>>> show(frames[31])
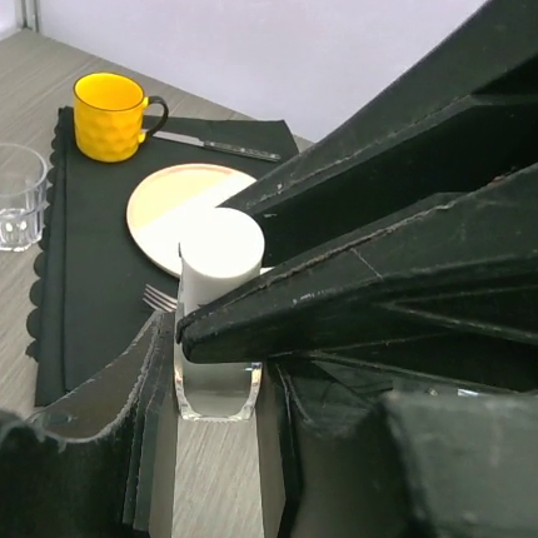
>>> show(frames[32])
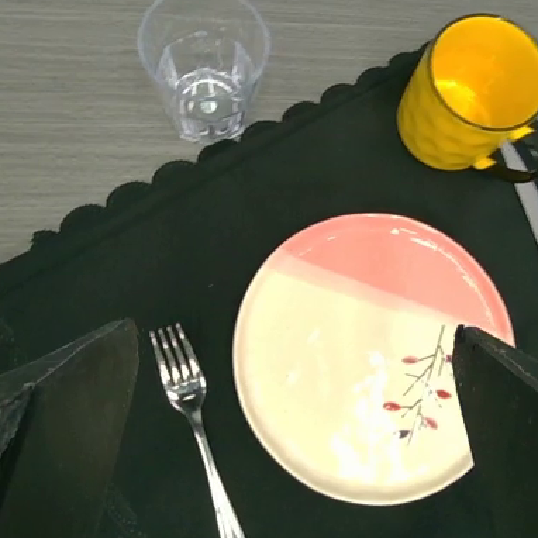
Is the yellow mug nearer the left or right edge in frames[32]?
Right
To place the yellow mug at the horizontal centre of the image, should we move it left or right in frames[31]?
Right
